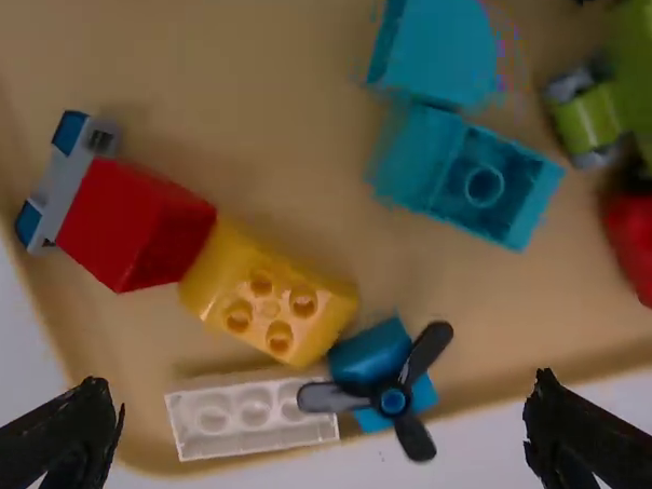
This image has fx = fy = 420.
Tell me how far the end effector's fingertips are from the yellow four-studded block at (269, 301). Close to 5.6 centimetres.
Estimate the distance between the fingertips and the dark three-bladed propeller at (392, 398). roughly 6.6 centimetres
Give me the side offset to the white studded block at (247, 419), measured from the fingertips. Close to 2.8 centimetres left.
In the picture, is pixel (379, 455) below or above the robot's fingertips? In the picture, pixel (379, 455) is below the robot's fingertips.
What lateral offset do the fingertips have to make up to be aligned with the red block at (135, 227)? Close to 5.5 centimetres left.
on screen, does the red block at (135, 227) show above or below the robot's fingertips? In the camera image, the red block at (135, 227) is above the robot's fingertips.
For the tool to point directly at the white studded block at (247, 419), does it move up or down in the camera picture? Go down to aim at the white studded block at (247, 419).
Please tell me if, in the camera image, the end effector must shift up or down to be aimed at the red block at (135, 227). Shift up, then it points at the red block at (135, 227).
